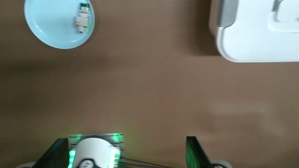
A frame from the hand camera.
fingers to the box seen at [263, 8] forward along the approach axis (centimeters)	26
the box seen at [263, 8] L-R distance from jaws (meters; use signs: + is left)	-0.26
